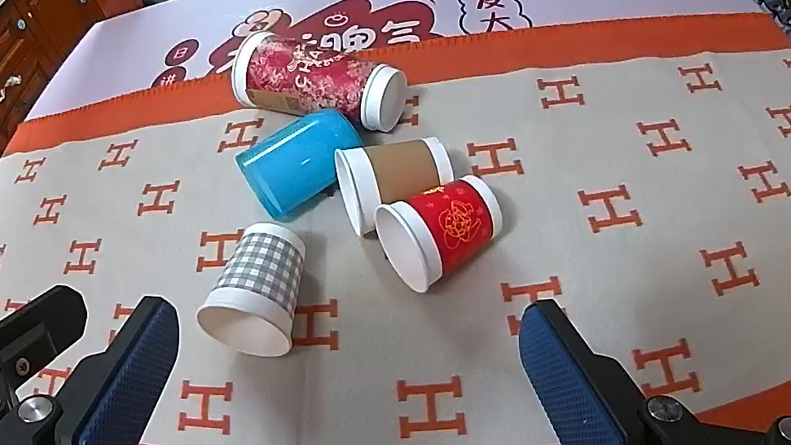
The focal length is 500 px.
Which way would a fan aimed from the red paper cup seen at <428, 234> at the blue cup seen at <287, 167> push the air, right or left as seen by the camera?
left
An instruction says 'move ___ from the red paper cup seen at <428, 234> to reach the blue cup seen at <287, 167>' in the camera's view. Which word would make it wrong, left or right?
right
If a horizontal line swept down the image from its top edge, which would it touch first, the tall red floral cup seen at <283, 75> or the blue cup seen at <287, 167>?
the tall red floral cup
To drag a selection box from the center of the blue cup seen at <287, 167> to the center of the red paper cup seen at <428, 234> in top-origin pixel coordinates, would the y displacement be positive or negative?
positive
